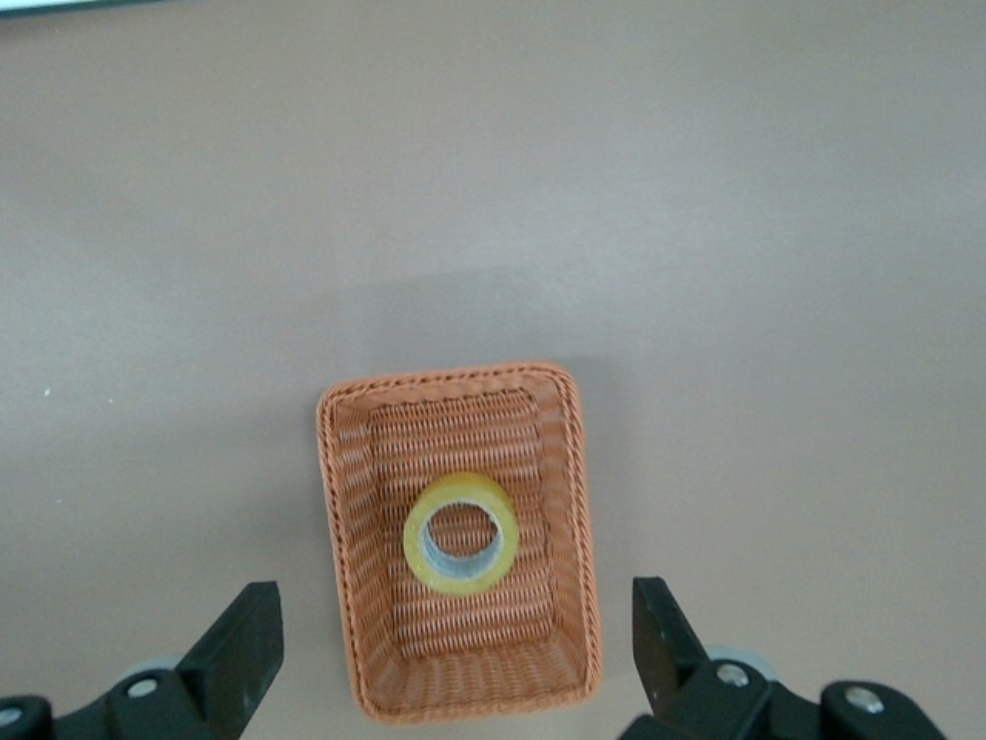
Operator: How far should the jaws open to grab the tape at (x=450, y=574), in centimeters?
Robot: I'd say 10.9 centimeters.
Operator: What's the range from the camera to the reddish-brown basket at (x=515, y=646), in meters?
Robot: Around 0.627 meters.
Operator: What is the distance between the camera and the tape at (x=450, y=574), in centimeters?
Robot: It's roughly 58.5 centimeters from the lens.
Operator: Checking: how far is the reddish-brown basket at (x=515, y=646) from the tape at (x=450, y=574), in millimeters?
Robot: Somewhere around 120 millimeters.
